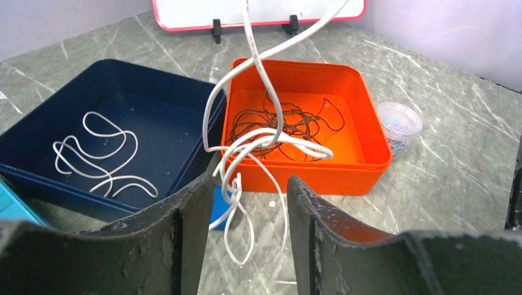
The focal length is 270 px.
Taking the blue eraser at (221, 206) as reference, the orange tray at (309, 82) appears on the right side in the photo.
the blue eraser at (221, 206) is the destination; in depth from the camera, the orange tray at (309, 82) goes closer
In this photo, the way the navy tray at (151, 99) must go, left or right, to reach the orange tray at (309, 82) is right.
